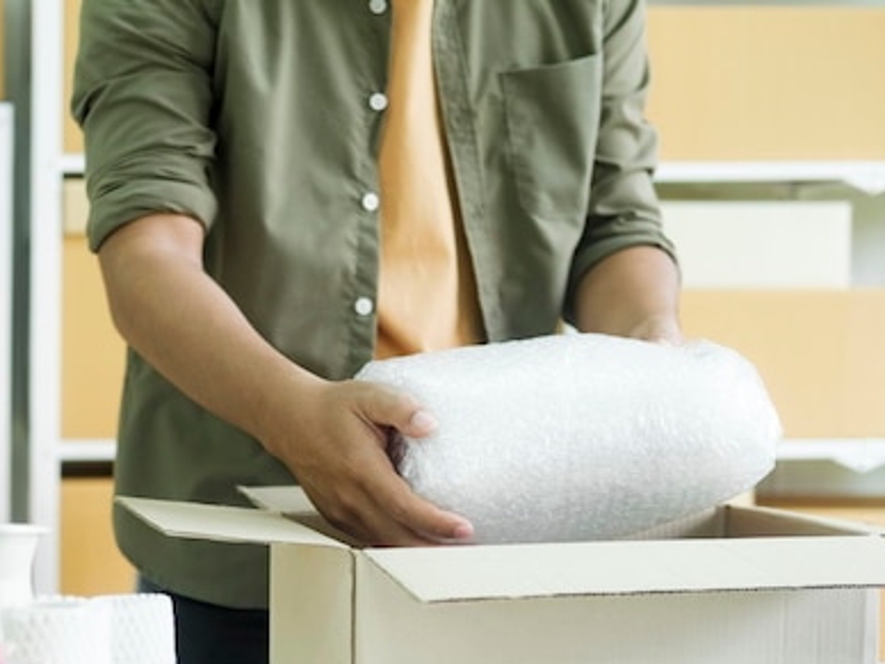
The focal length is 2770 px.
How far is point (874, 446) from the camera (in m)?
3.61
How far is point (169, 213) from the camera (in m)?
2.25
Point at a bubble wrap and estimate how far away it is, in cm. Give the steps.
Location: (582, 434)
Edges: (395, 439), (778, 430)
Span in the image = √((778 - 395)² + (439 - 430)²) = 383 px
Physical span ≈ 25.8 cm
Depth = focal length · physical span / span in the image = 2770 · 25.8 / 383 = 186.6 cm
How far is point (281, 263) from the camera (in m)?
2.31
